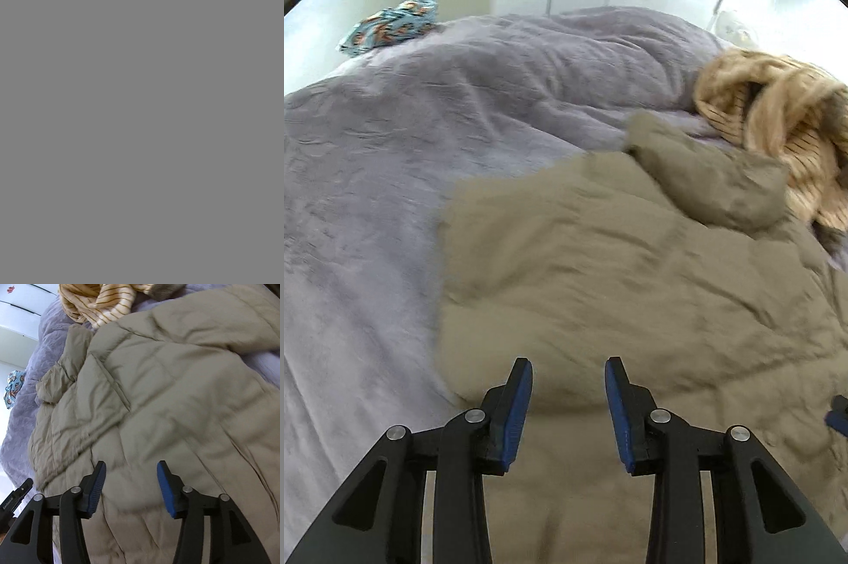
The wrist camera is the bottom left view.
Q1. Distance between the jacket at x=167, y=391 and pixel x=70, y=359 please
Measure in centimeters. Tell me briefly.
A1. The distance from the jacket at x=167, y=391 to pixel x=70, y=359 is 21.5 cm.

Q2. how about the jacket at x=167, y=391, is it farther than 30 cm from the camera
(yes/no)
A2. no

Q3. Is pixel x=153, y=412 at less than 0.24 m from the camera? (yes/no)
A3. yes

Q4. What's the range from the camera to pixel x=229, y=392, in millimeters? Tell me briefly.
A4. Seen from the camera, pixel x=229, y=392 lies at a depth of 102 mm.

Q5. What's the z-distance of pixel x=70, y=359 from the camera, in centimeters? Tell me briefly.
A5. The distance from the camera to pixel x=70, y=359 is 22.5 cm.

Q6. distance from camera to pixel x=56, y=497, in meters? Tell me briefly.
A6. Pixel x=56, y=497 appears at a camera distance of 0.064 m.

